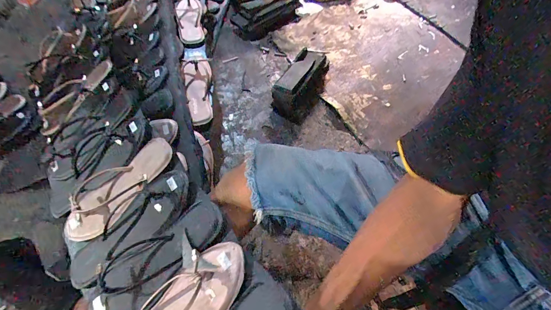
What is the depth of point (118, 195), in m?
0.48
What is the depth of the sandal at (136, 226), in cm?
47.1
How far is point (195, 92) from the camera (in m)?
0.70
